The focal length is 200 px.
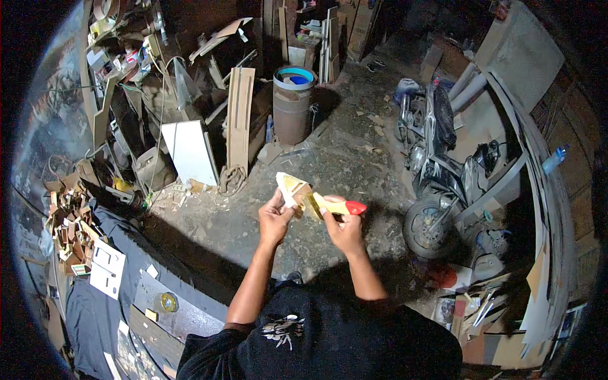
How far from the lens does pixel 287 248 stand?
4.798 ft

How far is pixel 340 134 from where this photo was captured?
1.964 metres

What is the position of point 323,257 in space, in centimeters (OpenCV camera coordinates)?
(10.3, 47.0, 140.6)

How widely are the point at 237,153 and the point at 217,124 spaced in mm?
304

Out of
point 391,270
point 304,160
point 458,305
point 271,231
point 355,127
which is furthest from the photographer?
point 355,127

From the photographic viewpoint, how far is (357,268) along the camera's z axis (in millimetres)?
394

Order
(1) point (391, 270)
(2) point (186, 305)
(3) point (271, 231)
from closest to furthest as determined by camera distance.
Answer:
(3) point (271, 231) → (2) point (186, 305) → (1) point (391, 270)

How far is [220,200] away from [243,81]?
0.977m

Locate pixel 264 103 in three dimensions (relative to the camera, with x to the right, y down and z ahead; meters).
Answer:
(-0.400, -0.806, 1.566)

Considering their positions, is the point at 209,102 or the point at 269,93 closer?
the point at 209,102

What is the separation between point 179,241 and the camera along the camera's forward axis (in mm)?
1268

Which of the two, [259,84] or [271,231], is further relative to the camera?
[259,84]

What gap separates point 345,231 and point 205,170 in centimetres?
144.2

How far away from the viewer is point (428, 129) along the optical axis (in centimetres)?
142.5

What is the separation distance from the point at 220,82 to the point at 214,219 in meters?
1.085

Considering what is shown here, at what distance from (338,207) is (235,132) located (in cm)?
130.2

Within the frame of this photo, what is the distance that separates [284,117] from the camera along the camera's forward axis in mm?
1505

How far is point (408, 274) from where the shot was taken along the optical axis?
144.5 centimetres

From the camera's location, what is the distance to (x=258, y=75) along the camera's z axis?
2.080 m

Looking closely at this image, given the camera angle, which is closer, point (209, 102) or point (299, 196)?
point (299, 196)

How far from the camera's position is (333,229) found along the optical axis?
1.263 feet

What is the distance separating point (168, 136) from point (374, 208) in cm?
180.9

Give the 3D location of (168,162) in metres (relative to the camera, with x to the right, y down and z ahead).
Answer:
(-1.202, -0.278, 1.325)
